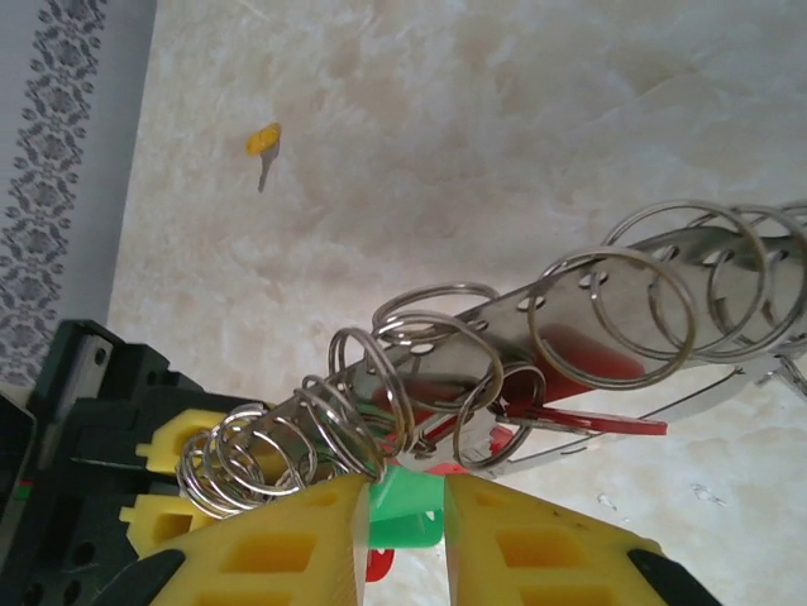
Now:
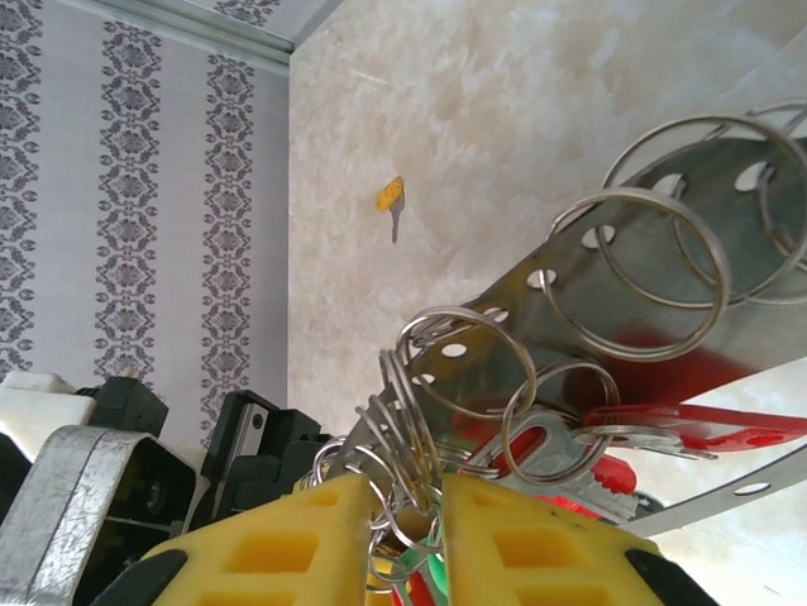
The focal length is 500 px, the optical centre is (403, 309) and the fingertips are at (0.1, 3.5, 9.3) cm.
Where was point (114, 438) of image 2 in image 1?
out of view
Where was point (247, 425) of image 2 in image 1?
[87, 361]
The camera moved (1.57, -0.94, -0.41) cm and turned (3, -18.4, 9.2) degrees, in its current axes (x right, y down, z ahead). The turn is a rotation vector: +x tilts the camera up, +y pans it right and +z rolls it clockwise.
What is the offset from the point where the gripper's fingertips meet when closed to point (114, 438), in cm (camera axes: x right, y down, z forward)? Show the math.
In image 1: out of view, so can't triangulate
Depth by eye ≈ 12.0 cm
Right of the camera = (x − centre x) × depth / focal length = (114 − 403) × 12.0 / 500 = -6.9 cm
Down from the camera = (y − centre y) × depth / focal length = (438 − 309) × 12.0 / 500 = 3.1 cm
Offset = (right, down, depth) − fingertips = (-6.9, 3.1, 12.0) − (0.1, 3.5, 9.3) = (-7.0, -0.4, 2.7) cm
Would closing now pinch that exact spot? no
